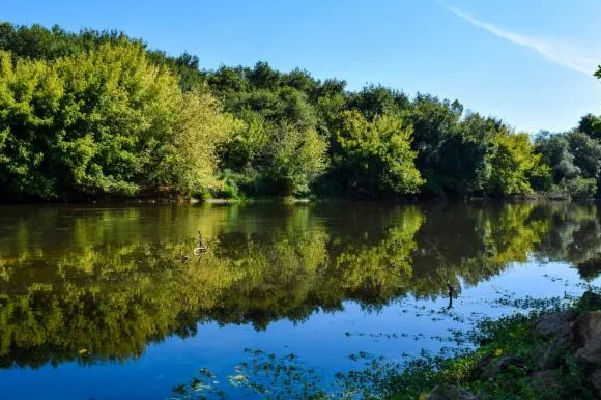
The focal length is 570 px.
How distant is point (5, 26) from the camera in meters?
68.0

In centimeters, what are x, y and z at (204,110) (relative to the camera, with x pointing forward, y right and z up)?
(5464, -924, 866)

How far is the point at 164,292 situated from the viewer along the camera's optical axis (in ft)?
54.1

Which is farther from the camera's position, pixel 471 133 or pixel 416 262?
pixel 471 133

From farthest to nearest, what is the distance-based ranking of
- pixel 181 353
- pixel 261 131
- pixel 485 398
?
pixel 261 131 → pixel 181 353 → pixel 485 398

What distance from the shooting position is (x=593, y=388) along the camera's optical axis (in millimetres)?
6112

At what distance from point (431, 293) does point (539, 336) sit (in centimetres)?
853

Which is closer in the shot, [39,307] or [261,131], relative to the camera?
[39,307]

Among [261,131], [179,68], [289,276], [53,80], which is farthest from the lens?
[179,68]

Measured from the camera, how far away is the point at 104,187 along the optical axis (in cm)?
4654

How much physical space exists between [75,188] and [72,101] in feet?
24.1

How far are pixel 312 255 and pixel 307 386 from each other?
14.7m

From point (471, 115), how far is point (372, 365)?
234ft

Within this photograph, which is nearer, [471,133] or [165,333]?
[165,333]

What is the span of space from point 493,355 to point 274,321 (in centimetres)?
635

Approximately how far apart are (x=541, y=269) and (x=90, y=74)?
129ft

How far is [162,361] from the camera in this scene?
10824 mm

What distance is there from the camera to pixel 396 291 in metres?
17.5

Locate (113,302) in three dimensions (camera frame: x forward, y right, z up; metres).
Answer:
(15.34, -5.01, -2.73)

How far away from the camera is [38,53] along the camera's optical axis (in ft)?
214

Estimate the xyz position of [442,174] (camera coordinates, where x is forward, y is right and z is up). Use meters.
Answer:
(74.70, 18.85, 3.37)

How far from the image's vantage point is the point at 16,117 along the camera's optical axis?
43.5m

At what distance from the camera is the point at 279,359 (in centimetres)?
1092
